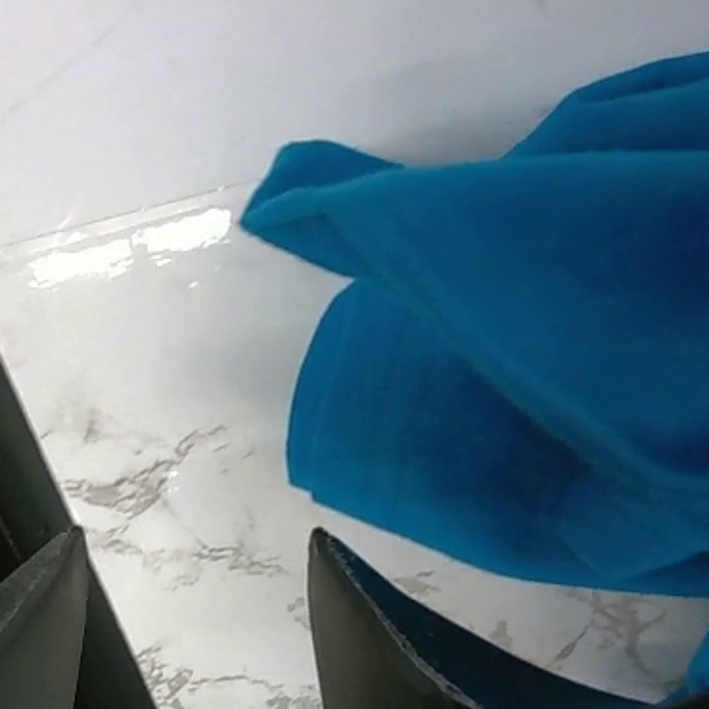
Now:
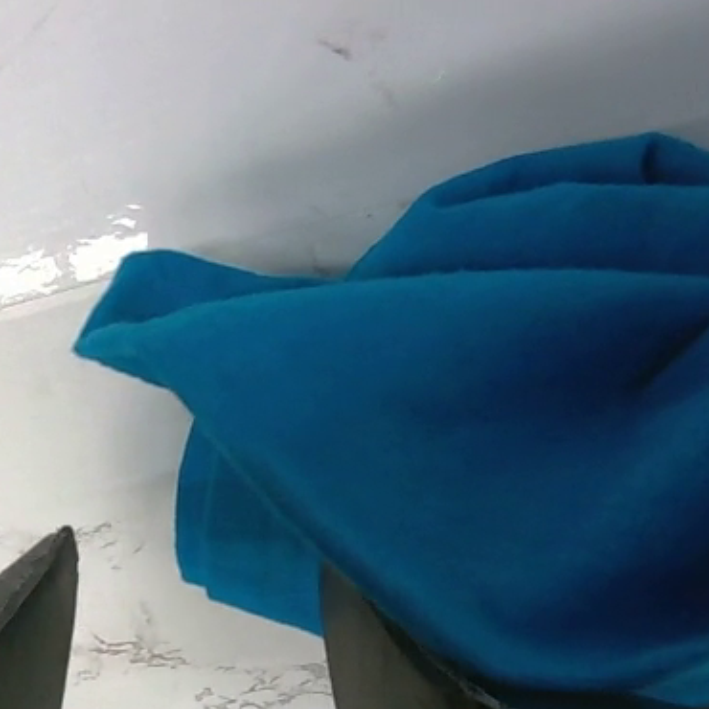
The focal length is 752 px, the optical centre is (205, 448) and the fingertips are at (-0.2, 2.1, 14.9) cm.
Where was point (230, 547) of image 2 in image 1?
[341, 447]
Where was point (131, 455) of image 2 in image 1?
[252, 357]
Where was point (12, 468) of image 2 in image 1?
[138, 368]
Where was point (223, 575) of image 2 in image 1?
[330, 478]
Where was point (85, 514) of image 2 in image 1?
[201, 417]
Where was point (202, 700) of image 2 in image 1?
[293, 610]
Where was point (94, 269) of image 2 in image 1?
[238, 174]
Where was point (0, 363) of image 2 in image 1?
[139, 262]
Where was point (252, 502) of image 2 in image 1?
[369, 401]
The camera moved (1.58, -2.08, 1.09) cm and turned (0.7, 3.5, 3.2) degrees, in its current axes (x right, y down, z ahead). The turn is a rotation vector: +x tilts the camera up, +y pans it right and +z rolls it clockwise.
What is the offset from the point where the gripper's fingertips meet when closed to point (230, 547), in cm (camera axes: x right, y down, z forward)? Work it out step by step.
Same point in image 1: (341, 447)
Lens distortion: small
Corrected for the turn = (341, 447) rotated by (-0.7, -3.5, -3.2) degrees = (294, 450)
Parallax in y = 450 - 547 = -97 px
Pixels from centre = 450 - 448 = 2 px
Depth = (focal length * move down - pixels from centre * move ahead) / parallax = (752 * (-2.08) - 2 * 1.09) / (-97) = (-1564.16 - 2.18) / (-97) = -1566.34 / (-97) = 16.1 cm
Right of the camera = (x - centre x) * depth / focal length = (230 - 205) * 16.1 / 752 = 0.5 cm
Down from the camera = (y - centre y) * depth / focal length = (547 - 448) * 16.1 / 752 = 2.1 cm
From the fingertips = (right, down, depth) - fingertips = (0.5, 2.1, 16.1) - (-0.2, 2.1, 14.9) = (0.7, 0.0, 1.2) cm
Between the fingers? maybe
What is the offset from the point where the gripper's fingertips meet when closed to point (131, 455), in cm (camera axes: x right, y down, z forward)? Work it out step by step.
Same point in image 1: (252, 357)
Lens distortion: small
Corrected for the turn = (252, 357) rotated by (-0.7, -3.5, -3.2) degrees = (201, 365)
Parallax in y = 365 - 455 = -90 px
Pixels from centre = 365 - 448 = -83 px
Depth = (focal length * move down - pixels from centre * move ahead) / parallax = (752 * (-2.08) - (-83) * 1.09) / (-90) = (-1564.16 - (-90.47)) / (-90) = -1473.69 / (-90) = 16.4 cm
Right of the camera = (x - centre x) * depth / focal length = (131 - 205) * 16.4 / 752 = -1.6 cm
Down from the camera = (y - centre y) * depth / focal length = (455 - 448) * 16.4 / 752 = 0.2 cm
From the fingertips = (right, down, depth) - fingertips = (-1.6, 0.2, 16.4) - (-0.2, 2.1, 14.9) = (-1.4, -1.9, 1.5) cm
Between the fingers? no
